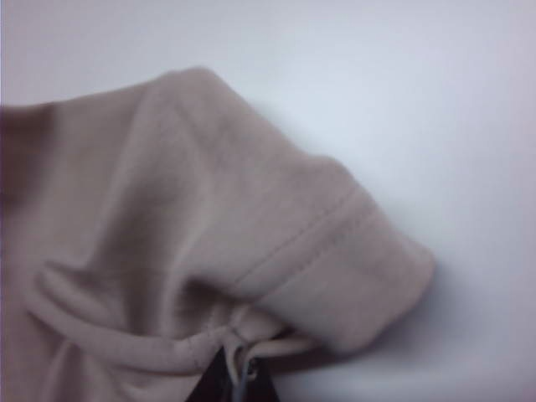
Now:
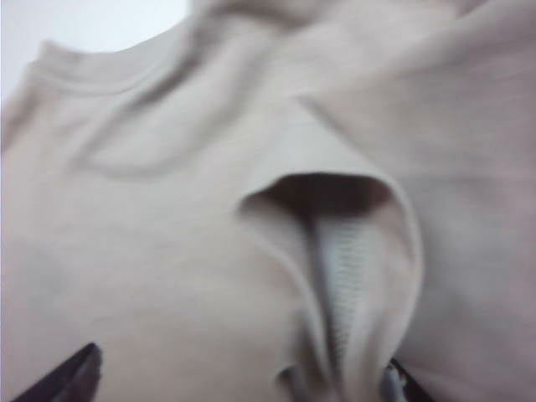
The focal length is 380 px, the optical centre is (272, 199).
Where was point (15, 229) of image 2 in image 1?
out of view
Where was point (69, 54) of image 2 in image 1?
out of view
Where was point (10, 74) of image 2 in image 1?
out of view
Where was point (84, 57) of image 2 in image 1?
out of view
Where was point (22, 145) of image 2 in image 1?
out of view
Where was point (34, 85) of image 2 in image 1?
out of view
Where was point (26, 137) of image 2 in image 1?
out of view
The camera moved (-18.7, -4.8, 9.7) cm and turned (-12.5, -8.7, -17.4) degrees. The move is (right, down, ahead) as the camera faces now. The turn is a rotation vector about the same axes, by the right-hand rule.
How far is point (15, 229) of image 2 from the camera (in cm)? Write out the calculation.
Same point in image 1: out of view, so can't triangulate
Estimated depth ~ 32.9 cm
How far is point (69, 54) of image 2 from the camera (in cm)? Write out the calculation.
Same point in image 1: out of view, so can't triangulate
Estimated depth ~ 28.0 cm
